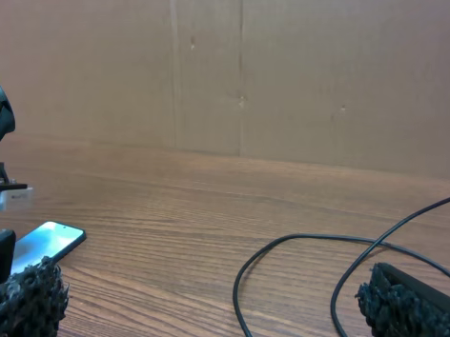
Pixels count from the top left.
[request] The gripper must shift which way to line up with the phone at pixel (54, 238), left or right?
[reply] left
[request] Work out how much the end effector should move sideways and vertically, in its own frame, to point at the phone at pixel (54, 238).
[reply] left: 8.6 in, then down: 7.3 in
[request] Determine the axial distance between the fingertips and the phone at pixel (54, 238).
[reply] 10.0 in
